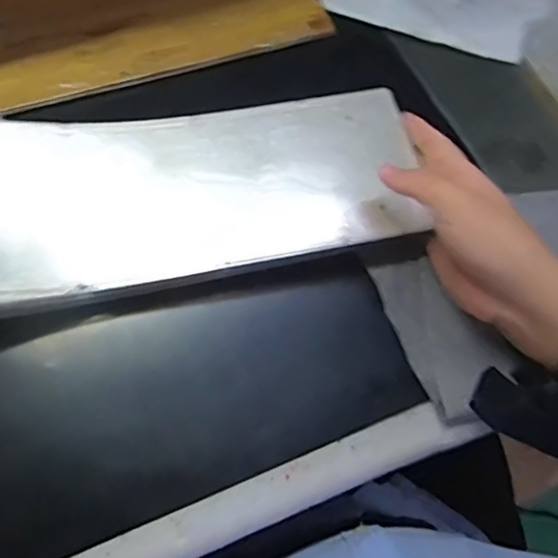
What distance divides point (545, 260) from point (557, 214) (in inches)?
5.55

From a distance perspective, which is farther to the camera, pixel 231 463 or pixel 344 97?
pixel 344 97

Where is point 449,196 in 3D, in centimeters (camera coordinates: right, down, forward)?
(10.4, -5.6, 39.6)

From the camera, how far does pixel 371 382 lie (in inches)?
17.77

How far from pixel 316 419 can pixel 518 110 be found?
0.341m

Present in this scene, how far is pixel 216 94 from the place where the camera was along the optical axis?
1.605ft

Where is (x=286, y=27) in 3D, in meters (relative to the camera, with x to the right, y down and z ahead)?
(0.005, -0.240, 0.535)

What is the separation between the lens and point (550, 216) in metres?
0.528

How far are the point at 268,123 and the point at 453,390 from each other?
232 millimetres

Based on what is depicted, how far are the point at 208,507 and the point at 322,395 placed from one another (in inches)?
4.31

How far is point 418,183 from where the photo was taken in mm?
406

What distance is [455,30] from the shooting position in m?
0.586

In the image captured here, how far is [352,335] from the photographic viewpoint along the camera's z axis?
0.461 meters

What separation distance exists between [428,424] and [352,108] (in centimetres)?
23.8

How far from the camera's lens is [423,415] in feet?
1.454

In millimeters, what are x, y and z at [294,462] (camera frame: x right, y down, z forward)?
(5, 118, 420)

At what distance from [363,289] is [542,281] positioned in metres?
0.120

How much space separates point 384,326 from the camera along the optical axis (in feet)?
1.523

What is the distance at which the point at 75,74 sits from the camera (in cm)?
47.0
